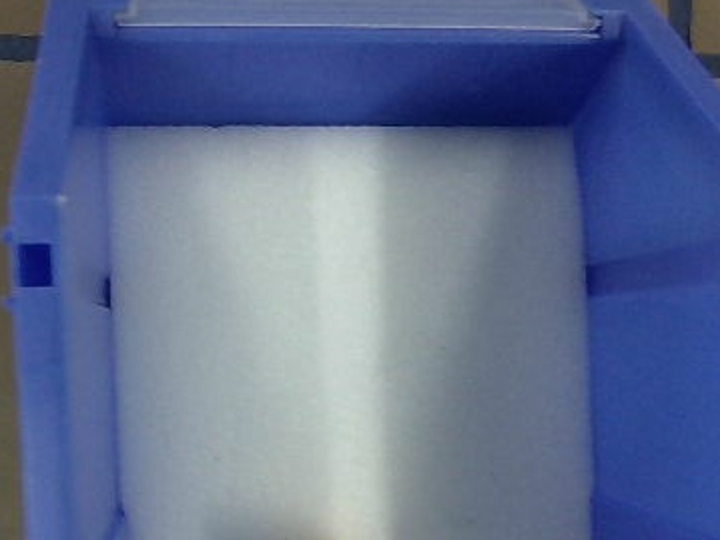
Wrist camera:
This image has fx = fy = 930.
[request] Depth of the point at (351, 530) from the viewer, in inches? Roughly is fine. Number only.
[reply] 13
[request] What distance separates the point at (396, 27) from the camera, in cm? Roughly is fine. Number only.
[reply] 31
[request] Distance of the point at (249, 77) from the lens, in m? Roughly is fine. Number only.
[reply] 0.32
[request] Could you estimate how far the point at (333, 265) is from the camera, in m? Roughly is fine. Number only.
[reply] 0.34
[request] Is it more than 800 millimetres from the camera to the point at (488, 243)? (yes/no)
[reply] No.
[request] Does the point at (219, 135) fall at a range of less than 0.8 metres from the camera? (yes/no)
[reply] Yes.
